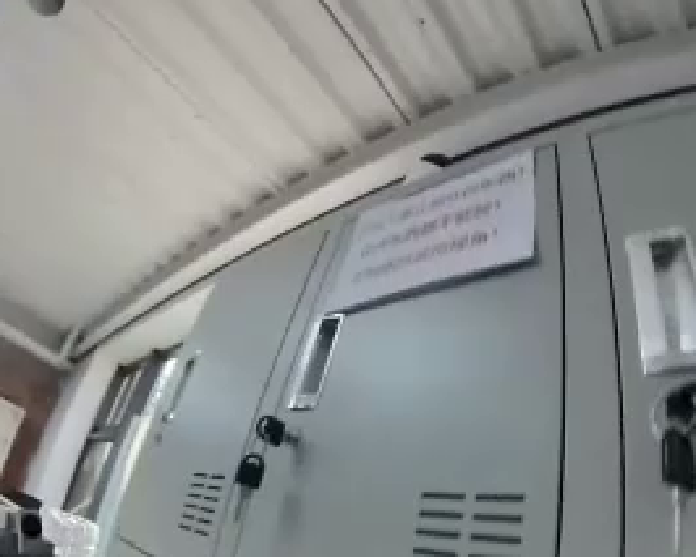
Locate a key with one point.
x=681, y=435
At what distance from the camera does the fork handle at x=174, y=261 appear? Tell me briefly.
The camera can't see the fork handle from here.
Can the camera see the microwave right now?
Nope.
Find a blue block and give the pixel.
This image doesn't seem to have a blue block in it.
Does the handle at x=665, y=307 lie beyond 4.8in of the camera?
Yep.
